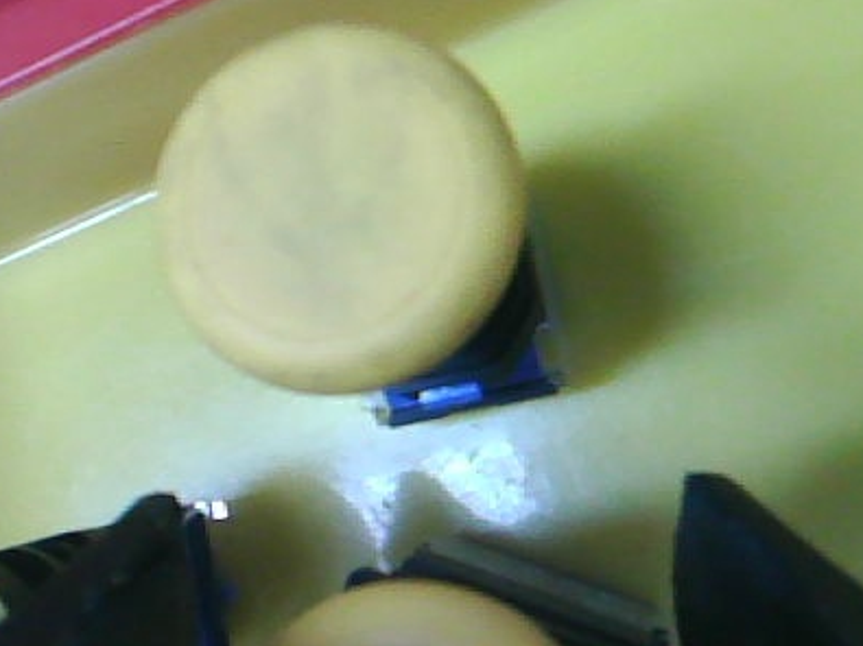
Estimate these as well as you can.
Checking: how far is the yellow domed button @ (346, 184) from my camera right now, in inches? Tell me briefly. Seen from the camera, the yellow domed button @ (346, 184) lies at a depth of 4.2 inches.
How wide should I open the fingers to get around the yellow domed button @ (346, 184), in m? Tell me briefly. The yellow domed button @ (346, 184) measures 0.037 meters across.
